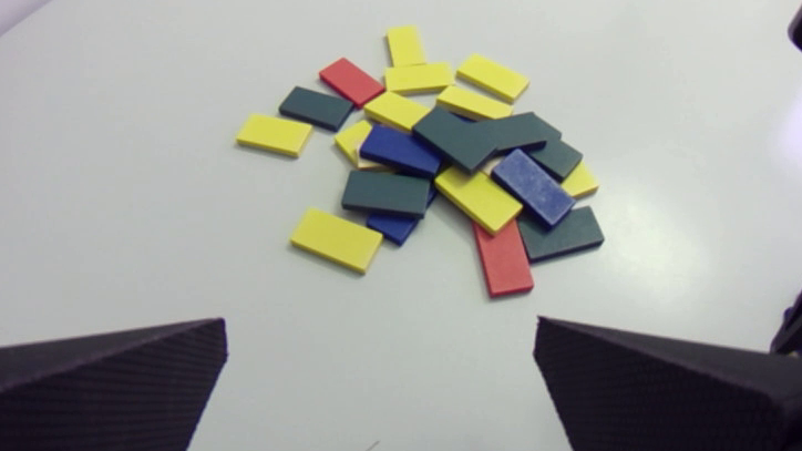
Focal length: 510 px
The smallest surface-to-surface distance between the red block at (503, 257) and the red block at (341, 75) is 10.6 centimetres.
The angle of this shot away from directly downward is 31 degrees.
